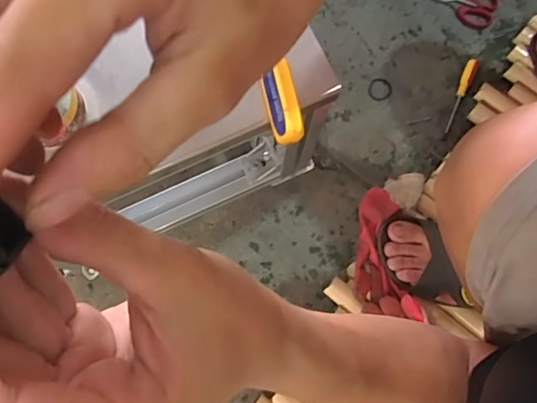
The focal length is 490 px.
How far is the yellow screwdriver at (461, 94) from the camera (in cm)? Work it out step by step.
Edge pixels: (477, 58), (444, 133)
Real size parallel to the image plane ≈ 12.2 cm
Size in the image = sqrt((477 - 444)^2 + (133 - 58)^2) = 82 px
Distance = focal length * real size / size in the image = 490 * 12.2 / 82 = 72.9 cm
